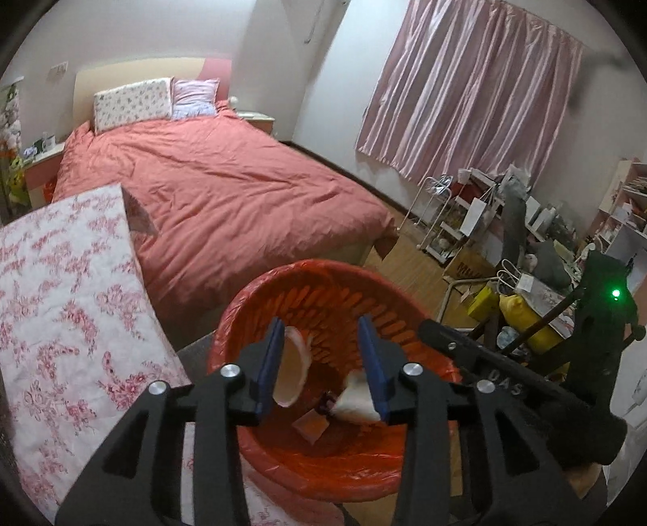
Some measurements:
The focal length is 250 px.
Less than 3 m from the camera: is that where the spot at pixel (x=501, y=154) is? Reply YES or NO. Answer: YES
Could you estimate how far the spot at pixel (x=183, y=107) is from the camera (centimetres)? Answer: I'd say 147.0 cm.
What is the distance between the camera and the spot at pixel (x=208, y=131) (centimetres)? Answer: Around 135.5 cm.
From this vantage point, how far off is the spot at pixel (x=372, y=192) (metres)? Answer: It's 2.499 m away.
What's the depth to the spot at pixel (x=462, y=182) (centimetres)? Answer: I'd estimate 149.8 cm.
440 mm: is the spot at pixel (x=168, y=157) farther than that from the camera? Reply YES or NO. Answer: YES
